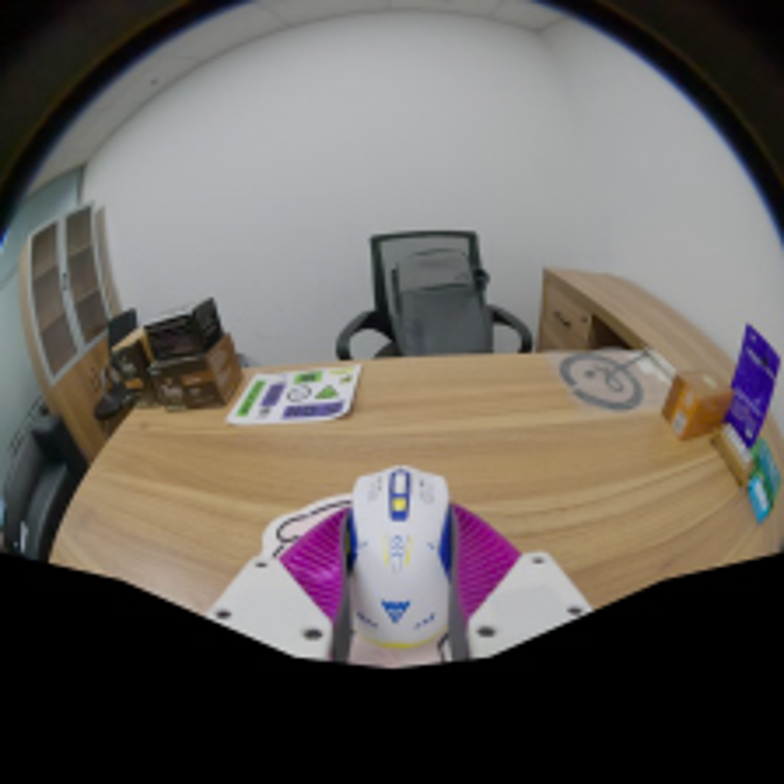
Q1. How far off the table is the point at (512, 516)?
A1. Its height is 0.0 cm.

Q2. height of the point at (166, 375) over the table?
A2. It's 7.7 cm up.

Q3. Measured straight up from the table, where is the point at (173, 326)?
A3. It's 15.5 cm up.

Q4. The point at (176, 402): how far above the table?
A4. Its height is 2.2 cm.

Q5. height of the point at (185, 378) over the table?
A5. Its height is 6.5 cm.

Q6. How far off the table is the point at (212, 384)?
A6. Its height is 4.5 cm.

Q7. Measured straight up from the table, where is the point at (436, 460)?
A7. Its height is 0.0 cm.

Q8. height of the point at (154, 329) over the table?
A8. Its height is 15.9 cm.

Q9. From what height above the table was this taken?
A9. The camera is at 25.4 cm.

